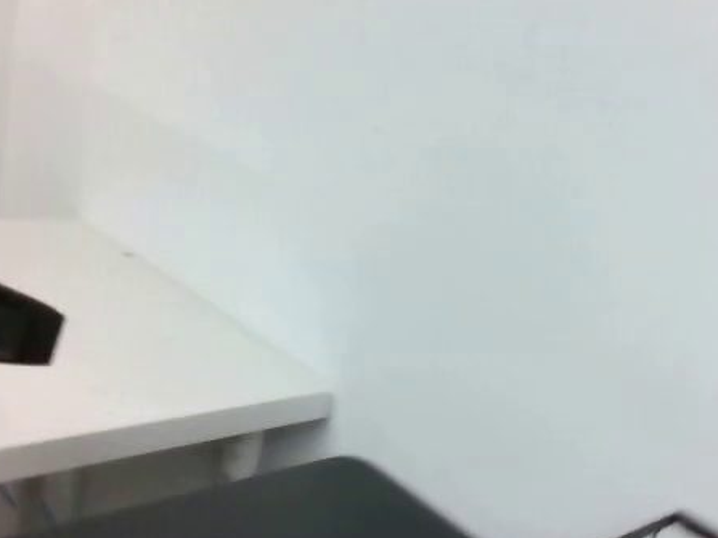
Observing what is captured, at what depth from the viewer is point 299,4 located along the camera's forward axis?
105.3cm

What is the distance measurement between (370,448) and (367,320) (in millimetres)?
140

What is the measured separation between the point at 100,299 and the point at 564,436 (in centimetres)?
56.4

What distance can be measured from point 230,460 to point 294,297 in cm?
19.6

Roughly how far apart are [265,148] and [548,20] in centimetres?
38.9

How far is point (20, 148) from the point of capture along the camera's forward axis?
149.2 centimetres

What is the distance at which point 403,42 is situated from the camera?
95.3 centimetres

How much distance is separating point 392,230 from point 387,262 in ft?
0.111

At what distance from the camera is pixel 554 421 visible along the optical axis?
870mm

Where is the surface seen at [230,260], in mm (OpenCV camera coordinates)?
(-153, -9, 1171)

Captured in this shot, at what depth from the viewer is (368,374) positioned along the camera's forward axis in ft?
3.371

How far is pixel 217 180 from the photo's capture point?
3.850 ft

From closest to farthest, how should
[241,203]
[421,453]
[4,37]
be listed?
[421,453] → [241,203] → [4,37]

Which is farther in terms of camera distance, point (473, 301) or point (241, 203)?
point (241, 203)

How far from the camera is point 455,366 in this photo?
37.12 inches

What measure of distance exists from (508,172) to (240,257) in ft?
1.310

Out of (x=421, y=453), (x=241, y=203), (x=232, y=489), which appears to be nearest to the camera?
(x=232, y=489)

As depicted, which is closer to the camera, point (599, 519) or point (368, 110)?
point (599, 519)

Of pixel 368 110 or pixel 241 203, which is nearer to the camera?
pixel 368 110

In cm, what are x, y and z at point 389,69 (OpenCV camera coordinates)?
(3.0, -19.7, 96.9)

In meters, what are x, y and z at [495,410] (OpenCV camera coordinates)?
(0.129, 0.134, 0.914)

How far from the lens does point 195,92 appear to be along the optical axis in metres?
1.190

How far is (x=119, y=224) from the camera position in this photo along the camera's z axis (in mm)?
1333
